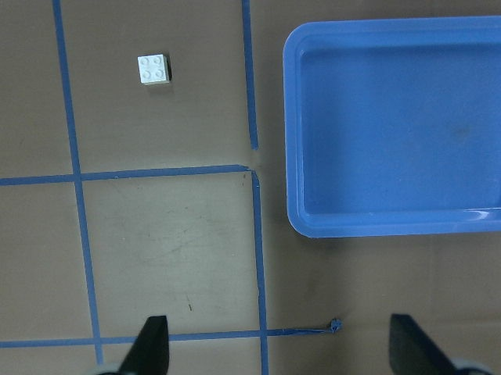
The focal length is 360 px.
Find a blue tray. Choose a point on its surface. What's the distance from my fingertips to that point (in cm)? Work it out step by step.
Where the fingertips would meet: pixel (280, 318), depth ~ 16.0 cm
Blue tray: pixel (394, 99), depth ~ 47.0 cm
Forward = object depth - fingertip depth = 47.0 - 16.0 = 31.0 cm
Right of the fingertips ~ 17.0 cm
Down from the fingertips ~ -17.2 cm
Straight-line distance = sqrt(forward**2 + right**2 + down**2) = sqrt(31.0**2 + 17.0**2 + (-17.2)**2) = 39.3 cm
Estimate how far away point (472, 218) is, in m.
0.488
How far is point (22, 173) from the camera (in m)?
0.489
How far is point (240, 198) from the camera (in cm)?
49.2
